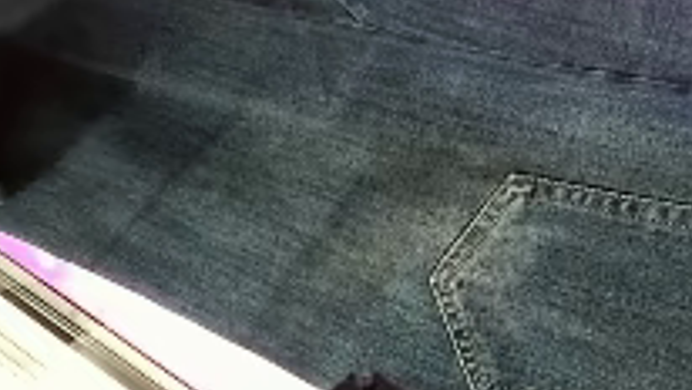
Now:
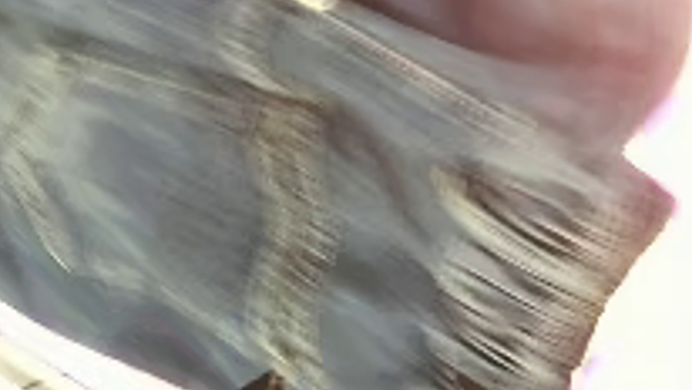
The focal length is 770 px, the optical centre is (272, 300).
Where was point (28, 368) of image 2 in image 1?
[149, 374]
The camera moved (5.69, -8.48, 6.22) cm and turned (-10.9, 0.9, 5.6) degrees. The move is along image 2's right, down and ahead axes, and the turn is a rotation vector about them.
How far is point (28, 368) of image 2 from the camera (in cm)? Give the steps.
Same point in image 1: (149, 374)
Lens distortion: small
With the camera's turn undone = (149, 374) rotated by (10.9, -0.9, -5.6) degrees = (137, 240)
Parallax in y = 240 - 368 = -128 px
Pixels from centre = 240 - 300 = -60 px
Depth = (focal length * move down - pixels from centre * move ahead) / parallax = (770 * (-8.48) - (-60) * 6.22) / (-128) = (-6529.6 - (-373.2)) / (-128) = -6156.4 / (-128) = 48.1 cm
